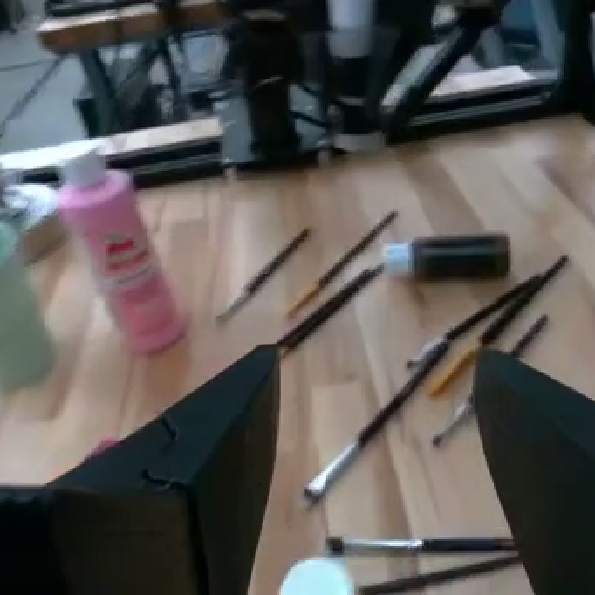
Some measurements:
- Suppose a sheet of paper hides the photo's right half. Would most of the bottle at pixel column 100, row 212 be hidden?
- no
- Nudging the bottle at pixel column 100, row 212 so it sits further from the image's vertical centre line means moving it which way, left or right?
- left
